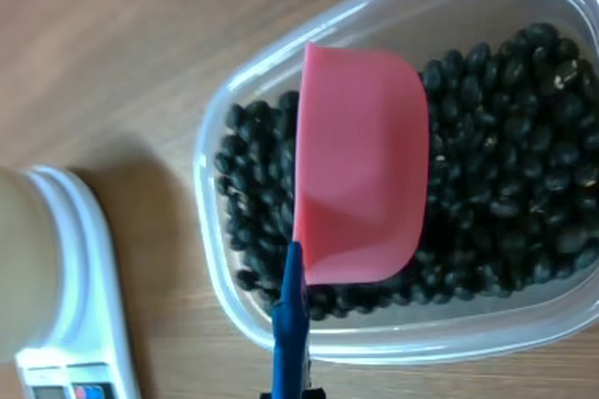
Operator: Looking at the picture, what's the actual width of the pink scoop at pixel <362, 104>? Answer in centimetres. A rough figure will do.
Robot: 4 centimetres
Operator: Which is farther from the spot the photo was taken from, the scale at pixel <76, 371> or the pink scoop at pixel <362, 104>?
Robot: the scale
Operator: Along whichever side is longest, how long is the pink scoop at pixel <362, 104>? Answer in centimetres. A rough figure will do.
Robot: 6 centimetres
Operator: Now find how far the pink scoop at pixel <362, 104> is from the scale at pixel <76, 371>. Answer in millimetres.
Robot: 348 millimetres
